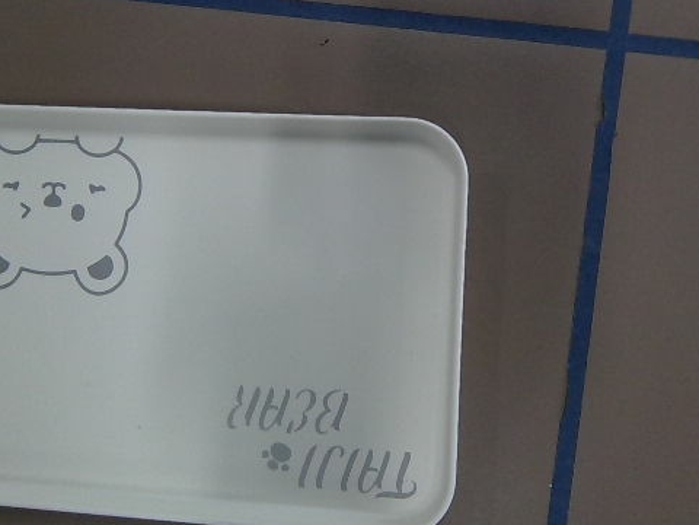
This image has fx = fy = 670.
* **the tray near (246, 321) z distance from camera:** 0.378 meters
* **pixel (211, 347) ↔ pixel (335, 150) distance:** 0.130 meters
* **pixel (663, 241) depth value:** 0.362 meters
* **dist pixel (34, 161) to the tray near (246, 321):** 0.155 meters
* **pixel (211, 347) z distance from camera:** 0.379 meters
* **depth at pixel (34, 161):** 0.387 meters
